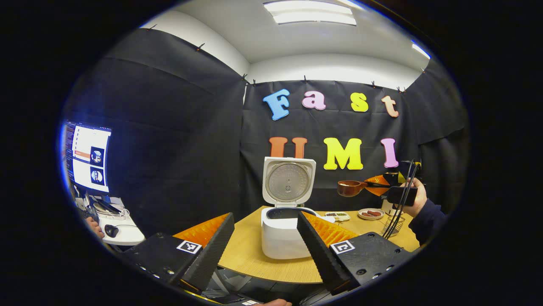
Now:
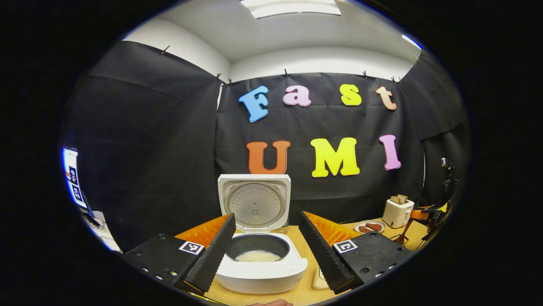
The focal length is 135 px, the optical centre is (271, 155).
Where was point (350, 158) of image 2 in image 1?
[355, 156]
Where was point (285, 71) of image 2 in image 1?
[304, 77]
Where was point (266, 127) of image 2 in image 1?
[286, 125]
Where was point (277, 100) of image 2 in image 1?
[297, 102]
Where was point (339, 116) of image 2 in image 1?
[348, 120]
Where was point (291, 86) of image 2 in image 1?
[309, 91]
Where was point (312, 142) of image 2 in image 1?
[325, 140]
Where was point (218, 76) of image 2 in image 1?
[244, 76]
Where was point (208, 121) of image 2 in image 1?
[235, 116]
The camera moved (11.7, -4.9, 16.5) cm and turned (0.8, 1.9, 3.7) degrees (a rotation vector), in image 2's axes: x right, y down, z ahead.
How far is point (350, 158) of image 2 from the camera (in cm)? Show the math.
In image 1: (355, 156)
Lens distortion: too large to triangulate
Estimated depth: about 82.6 cm
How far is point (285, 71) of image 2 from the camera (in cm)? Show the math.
In image 1: (304, 77)
Lens distortion: too large to triangulate
Estimated depth: about 100.6 cm
